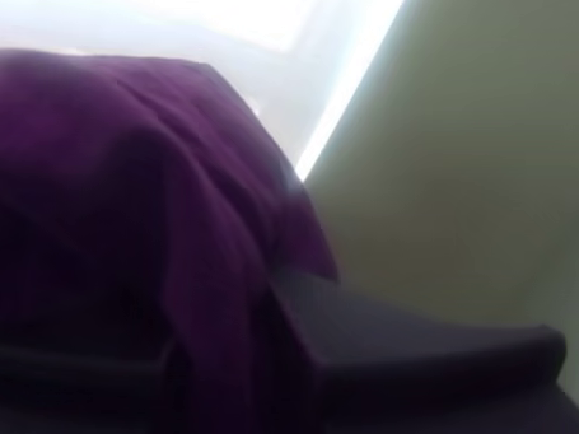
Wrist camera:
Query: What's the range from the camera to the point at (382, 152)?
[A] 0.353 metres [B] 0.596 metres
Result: [B] 0.596 metres
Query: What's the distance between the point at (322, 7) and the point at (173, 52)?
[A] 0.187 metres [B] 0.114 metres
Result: [A] 0.187 metres
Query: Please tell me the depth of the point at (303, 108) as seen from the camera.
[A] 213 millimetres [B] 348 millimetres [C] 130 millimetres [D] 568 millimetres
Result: [D] 568 millimetres
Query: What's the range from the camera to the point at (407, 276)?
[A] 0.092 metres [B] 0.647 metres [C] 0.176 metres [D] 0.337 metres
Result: [B] 0.647 metres
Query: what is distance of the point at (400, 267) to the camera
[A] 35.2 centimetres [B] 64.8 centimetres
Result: [B] 64.8 centimetres
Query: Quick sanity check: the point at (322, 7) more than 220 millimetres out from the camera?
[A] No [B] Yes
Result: [B] Yes
